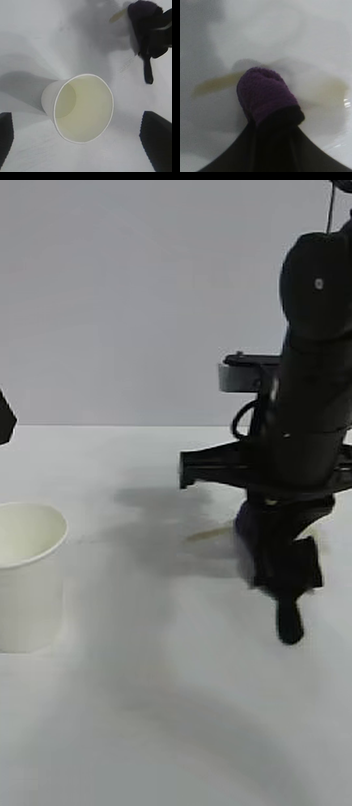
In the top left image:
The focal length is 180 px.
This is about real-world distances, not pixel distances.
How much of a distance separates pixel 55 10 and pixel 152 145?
7.84 inches

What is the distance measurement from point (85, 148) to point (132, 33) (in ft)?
0.635

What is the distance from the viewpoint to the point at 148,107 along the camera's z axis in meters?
0.330

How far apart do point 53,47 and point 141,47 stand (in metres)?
0.147

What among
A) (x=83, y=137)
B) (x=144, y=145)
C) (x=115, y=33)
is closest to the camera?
(x=144, y=145)

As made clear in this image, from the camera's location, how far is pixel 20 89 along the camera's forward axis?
8.66 inches

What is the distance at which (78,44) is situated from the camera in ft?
0.840

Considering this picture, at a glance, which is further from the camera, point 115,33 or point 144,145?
point 115,33

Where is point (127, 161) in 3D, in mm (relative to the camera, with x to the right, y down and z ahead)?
(67, 123, 310)

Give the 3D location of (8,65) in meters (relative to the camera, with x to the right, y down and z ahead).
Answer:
(-0.089, -0.024, 0.212)

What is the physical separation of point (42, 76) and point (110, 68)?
10.7cm

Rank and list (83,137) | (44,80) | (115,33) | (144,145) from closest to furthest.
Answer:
(144,145) → (83,137) → (44,80) → (115,33)

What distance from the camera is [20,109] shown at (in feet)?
0.725

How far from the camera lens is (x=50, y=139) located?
0.242m

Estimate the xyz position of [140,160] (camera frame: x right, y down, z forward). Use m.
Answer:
(0.093, 0.126, 0.325)

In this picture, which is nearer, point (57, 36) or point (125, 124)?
point (57, 36)

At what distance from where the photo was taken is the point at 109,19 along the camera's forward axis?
0.280 meters

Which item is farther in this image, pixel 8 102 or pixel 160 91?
pixel 160 91

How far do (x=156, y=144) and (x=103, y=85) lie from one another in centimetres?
10.0

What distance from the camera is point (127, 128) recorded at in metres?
0.307

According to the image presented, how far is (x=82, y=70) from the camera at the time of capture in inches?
10.28

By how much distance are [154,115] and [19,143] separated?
170mm

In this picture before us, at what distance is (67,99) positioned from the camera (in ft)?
0.825
